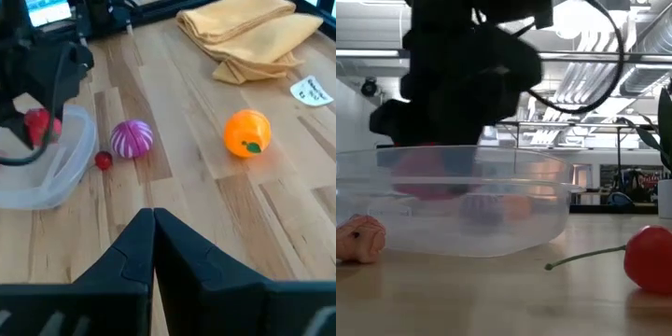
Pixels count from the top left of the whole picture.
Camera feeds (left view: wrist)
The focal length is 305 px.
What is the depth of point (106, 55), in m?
0.630
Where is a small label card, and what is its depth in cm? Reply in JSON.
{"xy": [311, 91], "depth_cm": 42.9}
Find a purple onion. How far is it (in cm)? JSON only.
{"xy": [131, 138], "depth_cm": 39.5}
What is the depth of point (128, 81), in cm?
54.4
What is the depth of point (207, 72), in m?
0.516
